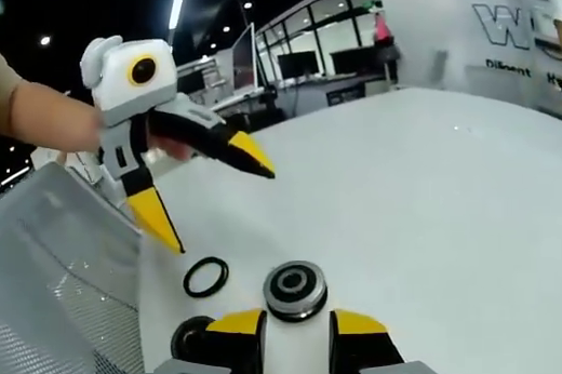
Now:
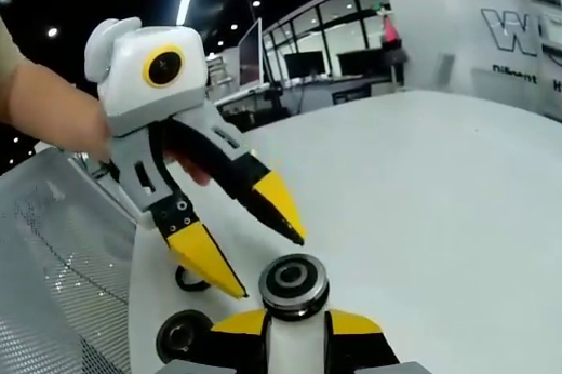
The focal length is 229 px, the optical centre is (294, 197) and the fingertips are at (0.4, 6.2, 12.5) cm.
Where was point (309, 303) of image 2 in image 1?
[310, 306]
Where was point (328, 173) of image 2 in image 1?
[324, 177]
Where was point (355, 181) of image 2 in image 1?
[350, 184]
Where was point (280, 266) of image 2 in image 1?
[282, 273]
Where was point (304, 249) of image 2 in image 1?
[303, 254]
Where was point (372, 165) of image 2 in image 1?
[367, 168]
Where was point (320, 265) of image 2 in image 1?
[318, 270]
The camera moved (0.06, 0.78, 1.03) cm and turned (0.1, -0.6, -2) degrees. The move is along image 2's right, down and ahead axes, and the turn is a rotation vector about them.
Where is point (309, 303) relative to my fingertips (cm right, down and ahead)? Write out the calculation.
Same point in image 1: (310, 306)
Lens distortion: small
Corrected for the turn = (310, 306) rotated by (-0.1, 0.6, 2) degrees = (309, 307)
Parallax in y = 307 - 303 = 4 px, too small to triangulate
Depth ~ 11.9 cm
Right of the camera ~ 0.8 cm
Down from the camera ~ 6.0 cm
From the fingertips = (right, down, depth) - fingertips = (0.8, 6.0, 11.9) - (0.4, 6.2, 12.5) = (0.4, -0.2, -0.6) cm
Between the fingers? yes
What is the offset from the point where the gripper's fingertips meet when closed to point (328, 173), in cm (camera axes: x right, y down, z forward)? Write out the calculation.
Same point in image 1: (324, 177)
Lens distortion: small
Corrected for the turn = (324, 177) rotated by (-0.1, 0.6, 2) degrees = (327, 178)
Parallax in y = 178 - 173 = 5 px, too small to triangulate
Depth ~ 28.7 cm
Right of the camera = (x - centre x) * depth / focal length = (328 - 294) * 28.7 / 229 = 4.3 cm
Down from the camera = (y - centre y) * depth / focal length = (173 - 197) * 28.7 / 229 = -3.0 cm
From the fingertips = (right, down, depth) - fingertips = (4.3, -3.0, 28.7) - (0.4, 6.2, 12.5) = (3.9, -9.2, 16.2) cm
Between the fingers? no
